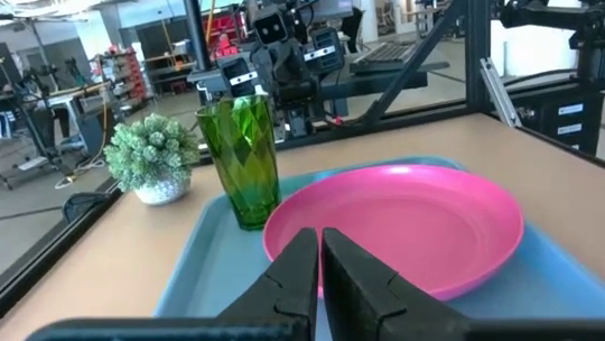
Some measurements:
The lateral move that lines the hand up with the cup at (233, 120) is 7 centimetres to the left.
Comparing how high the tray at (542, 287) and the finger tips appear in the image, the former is lower.
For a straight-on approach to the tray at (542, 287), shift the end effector 19 centimetres to the right and 12 centimetres down.
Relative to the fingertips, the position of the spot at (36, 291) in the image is lower.
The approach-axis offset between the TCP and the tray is 14 centimetres.
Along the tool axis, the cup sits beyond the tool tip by 33 centimetres.
